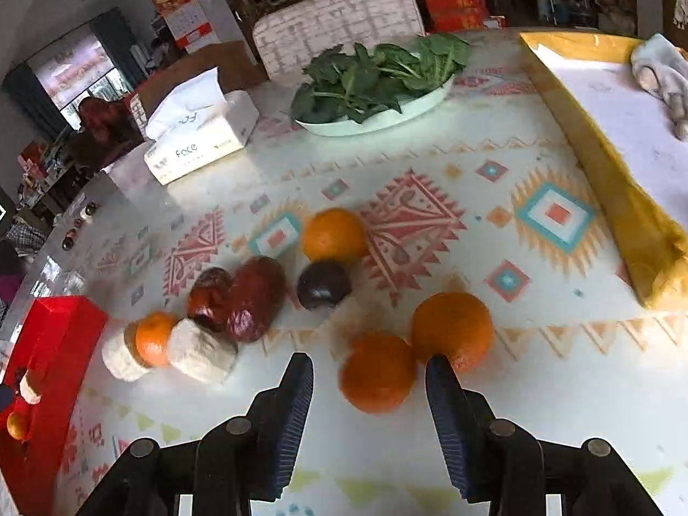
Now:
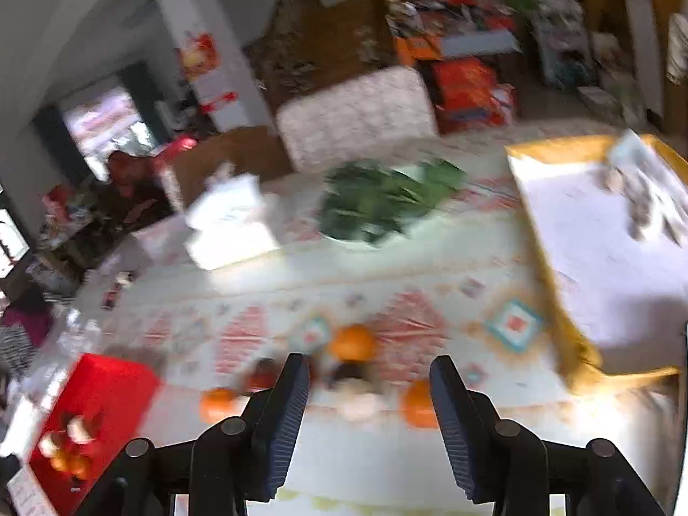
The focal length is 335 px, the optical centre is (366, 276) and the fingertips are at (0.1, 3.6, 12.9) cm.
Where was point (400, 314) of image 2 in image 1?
[397, 201]
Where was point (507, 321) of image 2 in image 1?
[546, 210]
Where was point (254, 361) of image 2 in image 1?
[204, 273]
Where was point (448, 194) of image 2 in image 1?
[451, 72]
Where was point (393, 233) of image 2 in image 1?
[384, 113]
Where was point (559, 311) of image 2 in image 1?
[628, 188]
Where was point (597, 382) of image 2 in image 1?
out of view
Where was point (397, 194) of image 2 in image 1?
[389, 66]
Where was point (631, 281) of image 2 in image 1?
[684, 180]
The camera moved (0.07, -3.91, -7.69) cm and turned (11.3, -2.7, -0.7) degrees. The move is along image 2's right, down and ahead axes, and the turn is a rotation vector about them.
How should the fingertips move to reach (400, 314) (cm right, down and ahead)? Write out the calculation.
In image 1: (397, 201)
Lens distortion: small
With the camera's turn undone = (397, 201) rotated by (-11.3, 2.7, 0.7) degrees = (413, 269)
Shift in y = 269 - 314 = -45 px
Pixels from centre = 269 - 276 = -7 px
Depth = (focal length * move down - pixels from centre * move ahead) / shift = (335 * (-3.91) - (-7) * (-7.69)) / (-45) = (-1309.85 - 53.83) / (-45) = -1363.68 / (-45) = 30.3 cm
Right of the camera = (x - centre x) * depth / focal length = (400 - 366) * 30.3 / 335 = 3.1 cm
Down from the camera = (y - centre y) * depth / focal length = (314 - 276) * 30.3 / 335 = 3.4 cm
Offset = (right, down, depth) - fingertips = (3.1, 3.4, 30.3) - (0.1, 3.6, 12.9) = (3.0, -0.2, 17.4) cm
If I closed now, would that point be between the fingertips? no
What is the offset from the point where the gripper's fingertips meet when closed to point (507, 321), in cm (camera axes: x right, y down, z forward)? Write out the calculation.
In image 1: (546, 210)
Lens distortion: too large to triangulate
Depth ≈ 24.8 cm
Right of the camera ≈ 11.2 cm
Down from the camera ≈ 3.5 cm
Offset = (right, down, depth) - fingertips = (11.2, 3.5, 24.8) - (0.1, 3.6, 12.9) = (11.1, -0.1, 11.9) cm
If I closed now, would that point be between the fingertips? no
